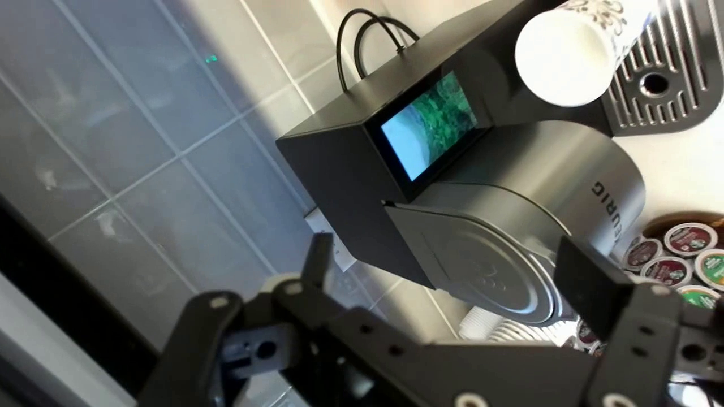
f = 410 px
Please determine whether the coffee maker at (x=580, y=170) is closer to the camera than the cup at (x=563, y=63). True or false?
True

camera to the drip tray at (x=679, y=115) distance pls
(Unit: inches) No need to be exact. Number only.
17

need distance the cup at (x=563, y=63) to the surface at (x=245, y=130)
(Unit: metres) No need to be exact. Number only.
0.44

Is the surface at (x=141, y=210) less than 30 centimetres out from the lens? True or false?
False

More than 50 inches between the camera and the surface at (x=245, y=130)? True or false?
False

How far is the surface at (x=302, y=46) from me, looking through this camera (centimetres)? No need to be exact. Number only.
66

